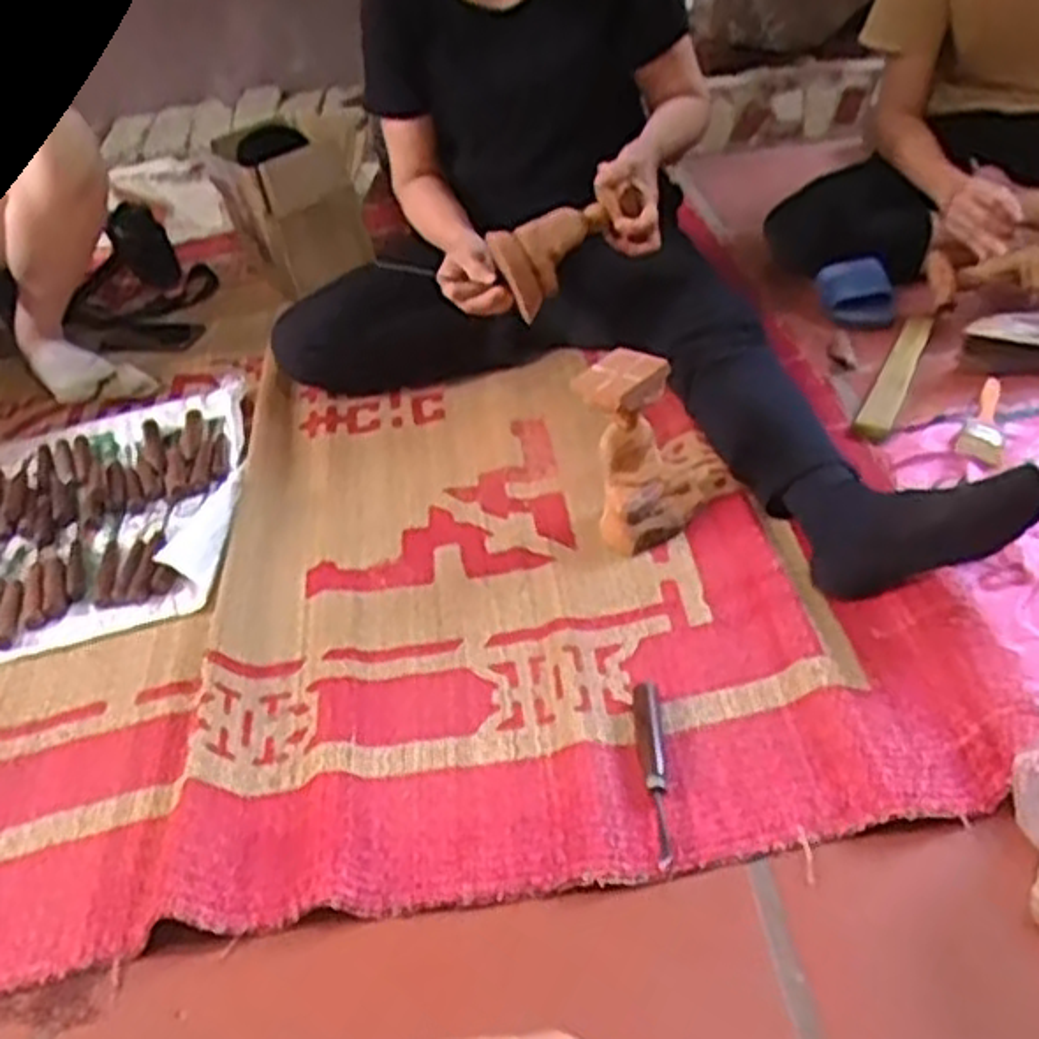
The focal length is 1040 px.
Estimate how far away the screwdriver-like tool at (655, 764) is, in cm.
82.8
